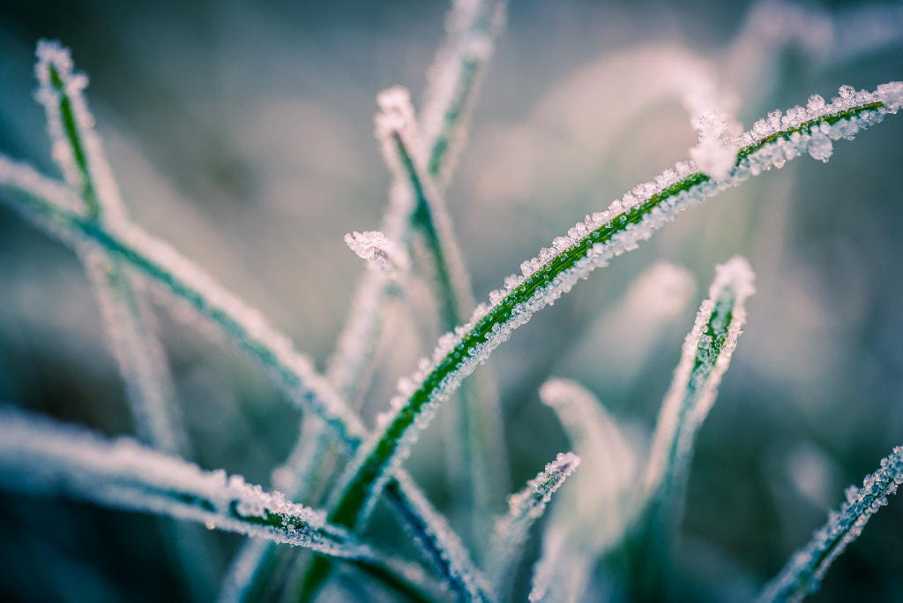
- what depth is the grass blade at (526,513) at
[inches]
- Approx. 1.9 inches
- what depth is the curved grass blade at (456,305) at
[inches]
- Approx. 2.4 inches
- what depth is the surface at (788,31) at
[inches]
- Approx. 3.0 inches
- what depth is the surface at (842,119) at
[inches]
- Approx. 1.7 inches
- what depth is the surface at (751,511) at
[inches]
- Approx. 3.1 inches
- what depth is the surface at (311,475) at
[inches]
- Approx. 2.3 inches
